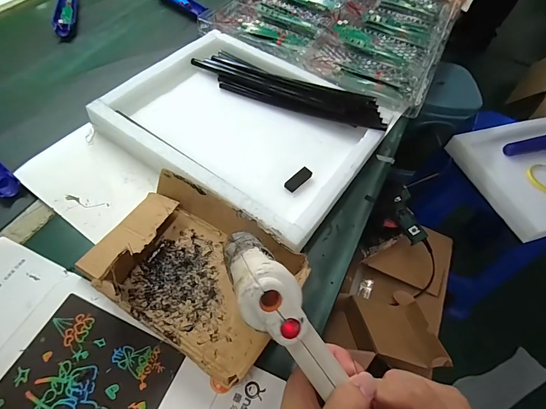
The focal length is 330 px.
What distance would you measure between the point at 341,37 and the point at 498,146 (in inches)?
19.24

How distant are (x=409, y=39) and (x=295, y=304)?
0.666 meters

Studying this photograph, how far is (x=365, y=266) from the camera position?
2.910ft

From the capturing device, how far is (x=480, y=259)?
48.02 inches

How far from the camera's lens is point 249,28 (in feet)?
2.021

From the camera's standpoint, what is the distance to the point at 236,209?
38.7 cm

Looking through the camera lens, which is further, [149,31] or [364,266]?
[364,266]

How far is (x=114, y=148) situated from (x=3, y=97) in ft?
0.671

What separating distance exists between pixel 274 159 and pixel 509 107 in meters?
1.554

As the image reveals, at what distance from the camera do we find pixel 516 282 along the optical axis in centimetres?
118.7

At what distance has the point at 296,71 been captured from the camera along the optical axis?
0.547 m

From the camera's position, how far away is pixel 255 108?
52.3 centimetres

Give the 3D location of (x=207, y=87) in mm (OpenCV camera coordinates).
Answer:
(-106, -189, 530)

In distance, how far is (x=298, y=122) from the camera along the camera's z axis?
1.680ft

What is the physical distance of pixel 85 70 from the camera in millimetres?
557

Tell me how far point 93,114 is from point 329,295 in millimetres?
388

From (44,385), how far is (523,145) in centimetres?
101.9

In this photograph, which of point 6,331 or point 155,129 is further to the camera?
point 155,129

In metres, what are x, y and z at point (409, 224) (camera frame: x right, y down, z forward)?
(0.339, 0.050, 0.861)

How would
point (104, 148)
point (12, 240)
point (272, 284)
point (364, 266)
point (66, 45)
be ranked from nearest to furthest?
point (272, 284), point (12, 240), point (104, 148), point (66, 45), point (364, 266)

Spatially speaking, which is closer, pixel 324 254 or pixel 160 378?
pixel 160 378

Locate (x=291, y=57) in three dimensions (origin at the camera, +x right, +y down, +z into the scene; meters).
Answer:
(0.030, -0.260, 0.592)

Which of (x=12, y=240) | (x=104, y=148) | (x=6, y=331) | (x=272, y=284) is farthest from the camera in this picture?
(x=104, y=148)
